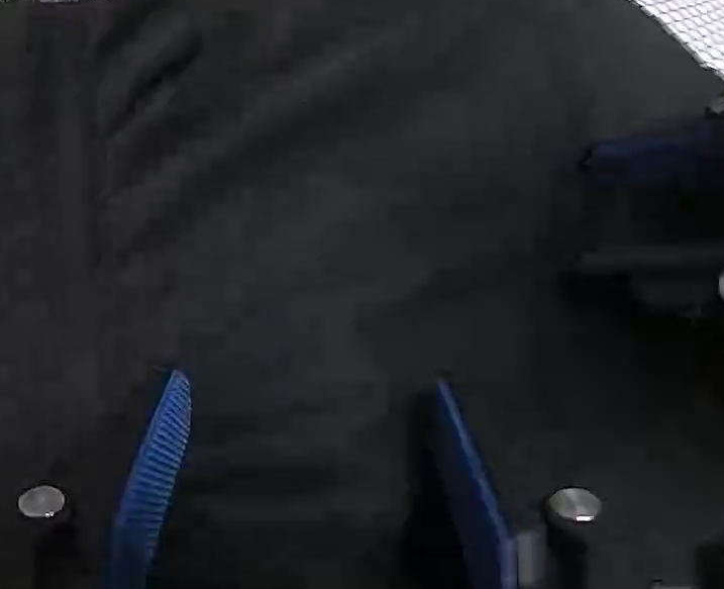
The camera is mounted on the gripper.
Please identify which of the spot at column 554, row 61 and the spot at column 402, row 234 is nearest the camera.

the spot at column 402, row 234

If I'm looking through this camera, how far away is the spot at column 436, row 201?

6.5 in

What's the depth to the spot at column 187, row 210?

6.0 in

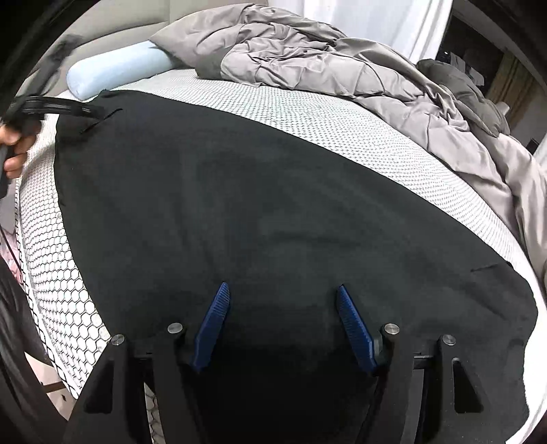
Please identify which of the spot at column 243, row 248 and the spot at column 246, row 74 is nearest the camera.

the spot at column 243, row 248

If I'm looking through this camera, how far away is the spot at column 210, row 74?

17.3 in

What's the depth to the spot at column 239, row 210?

6.4 in

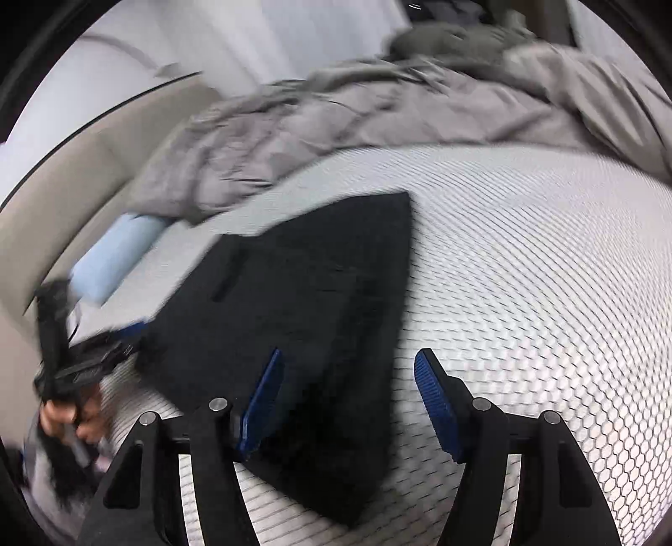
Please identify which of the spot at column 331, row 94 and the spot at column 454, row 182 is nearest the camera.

the spot at column 454, row 182

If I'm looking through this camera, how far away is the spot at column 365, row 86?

18.7 in

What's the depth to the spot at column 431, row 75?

15.7 in

